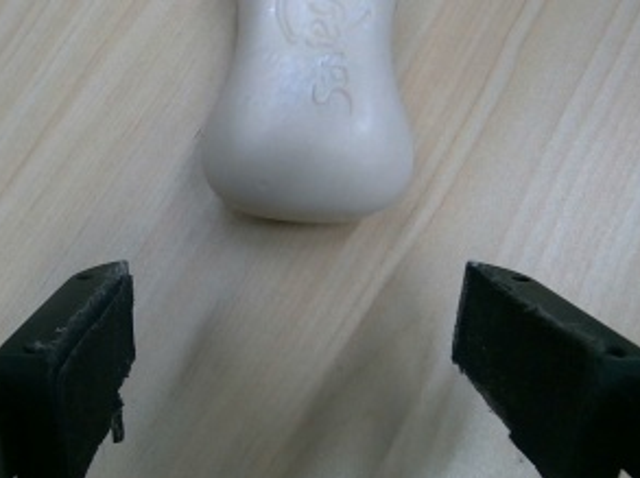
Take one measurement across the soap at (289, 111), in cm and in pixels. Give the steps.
True size ≈ 4.4 cm
Endpoints: (215, 111), (403, 111)
Size in the image = 403 - 215 = 188 px
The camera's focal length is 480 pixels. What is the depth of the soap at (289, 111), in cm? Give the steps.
Distance from the camera = focal length * true size / size in the image = 480 * 4.4 / 188 = 11.2 cm
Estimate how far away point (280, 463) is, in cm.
12.1
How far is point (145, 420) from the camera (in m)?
0.126
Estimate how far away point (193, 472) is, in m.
0.123
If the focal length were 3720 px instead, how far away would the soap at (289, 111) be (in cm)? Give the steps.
Distance from the camera = focal length * true size / size in the image = 3720 * 4.4 / 188 = 87.1 cm
